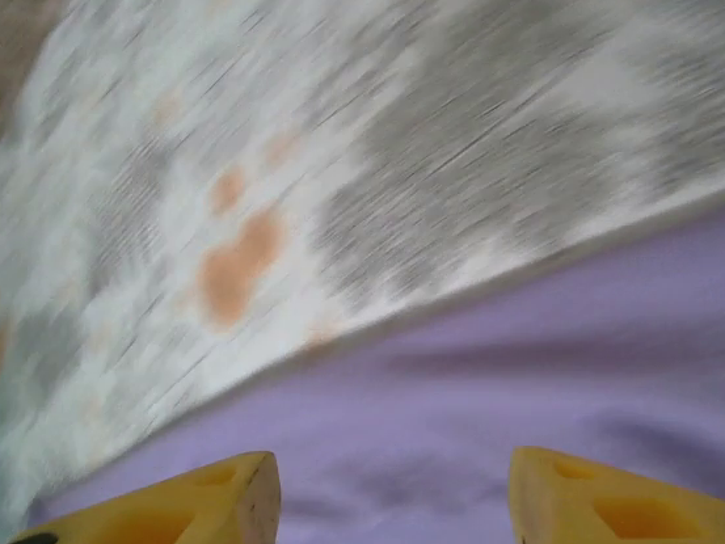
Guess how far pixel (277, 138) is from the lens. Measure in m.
Estimated at 0.270 m.
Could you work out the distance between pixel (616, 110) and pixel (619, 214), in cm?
Looks like 3.6 cm.
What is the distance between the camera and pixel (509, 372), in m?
That's 0.200 m.
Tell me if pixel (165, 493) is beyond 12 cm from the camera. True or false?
False.
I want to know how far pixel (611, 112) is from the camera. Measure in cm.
About 17.3 cm.
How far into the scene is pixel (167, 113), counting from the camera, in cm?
Maybe 32.7 cm.
